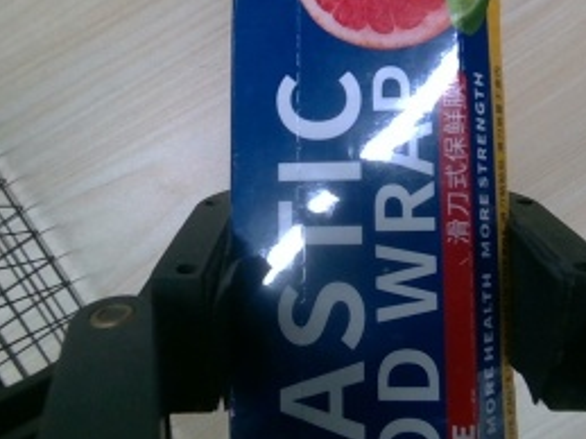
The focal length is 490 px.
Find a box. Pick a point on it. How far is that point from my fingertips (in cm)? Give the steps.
Where the fingertips would meet: at (358, 227), depth ≈ 11.4 cm
Box: at (367, 188), depth ≈ 7.3 cm
Forward = object depth - fingertip depth = 7.3 - 11.4 = -4.1 cm
Right of the fingertips ≈ -0.2 cm
Down from the fingertips ≈ -0.8 cm
Distance = √(forward² + right² + down²) = √((-4.1)² + (-0.2)² + (-0.8)²) = 4.2 cm
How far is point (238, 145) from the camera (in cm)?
7.5
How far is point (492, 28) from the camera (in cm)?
7.6
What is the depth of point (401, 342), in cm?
7.0
